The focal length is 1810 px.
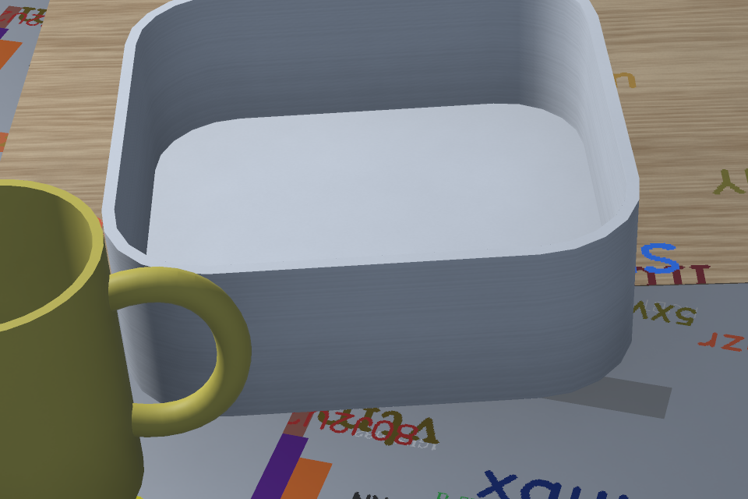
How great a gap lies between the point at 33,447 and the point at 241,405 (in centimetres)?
8.5

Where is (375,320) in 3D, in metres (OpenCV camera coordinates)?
(0.000, 0.021, 0.539)

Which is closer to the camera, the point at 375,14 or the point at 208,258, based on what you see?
the point at 208,258

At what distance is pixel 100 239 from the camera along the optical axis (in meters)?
0.494

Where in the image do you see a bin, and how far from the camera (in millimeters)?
[371, 176], 652 millimeters

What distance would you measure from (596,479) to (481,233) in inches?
4.69

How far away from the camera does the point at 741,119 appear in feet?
2.211

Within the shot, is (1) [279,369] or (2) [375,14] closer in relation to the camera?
(1) [279,369]

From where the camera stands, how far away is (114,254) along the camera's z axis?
1.782 ft

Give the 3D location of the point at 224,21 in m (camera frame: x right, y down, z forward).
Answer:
(-0.054, -0.083, 0.658)

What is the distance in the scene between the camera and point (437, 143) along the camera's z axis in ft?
2.186

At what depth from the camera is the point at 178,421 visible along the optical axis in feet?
1.730

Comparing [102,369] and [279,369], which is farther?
[279,369]

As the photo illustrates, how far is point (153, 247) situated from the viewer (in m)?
0.626

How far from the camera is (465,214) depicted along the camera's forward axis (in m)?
0.631

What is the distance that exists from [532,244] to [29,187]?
18.4 centimetres

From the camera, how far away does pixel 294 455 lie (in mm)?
547

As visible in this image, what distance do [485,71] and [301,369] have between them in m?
0.174
